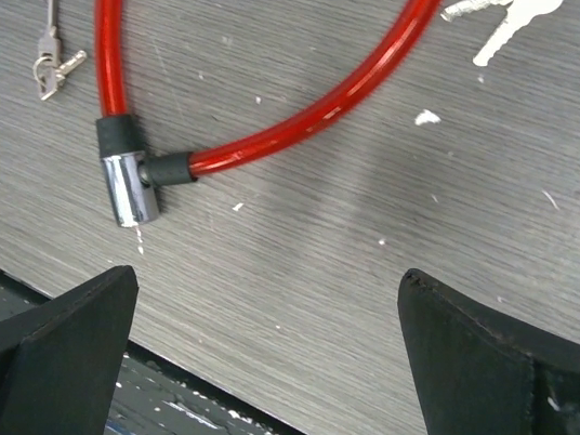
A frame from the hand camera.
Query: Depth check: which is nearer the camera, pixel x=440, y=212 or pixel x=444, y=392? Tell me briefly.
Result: pixel x=444, y=392
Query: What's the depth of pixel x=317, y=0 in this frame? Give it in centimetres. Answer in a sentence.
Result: I'd say 21.9 cm.
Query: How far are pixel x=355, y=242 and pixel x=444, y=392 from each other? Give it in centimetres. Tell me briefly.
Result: Best guess: 13.2 cm.
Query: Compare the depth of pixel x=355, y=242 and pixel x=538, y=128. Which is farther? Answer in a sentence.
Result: It's pixel x=355, y=242.
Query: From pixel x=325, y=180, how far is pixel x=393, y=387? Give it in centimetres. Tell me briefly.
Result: Close to 11.7 cm.
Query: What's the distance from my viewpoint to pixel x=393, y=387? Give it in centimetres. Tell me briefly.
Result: About 25.1 cm from the camera.
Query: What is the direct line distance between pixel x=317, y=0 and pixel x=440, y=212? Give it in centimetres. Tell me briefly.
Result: Just about 11.5 cm.
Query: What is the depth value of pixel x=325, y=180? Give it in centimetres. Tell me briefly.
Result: Roughly 23.7 cm.
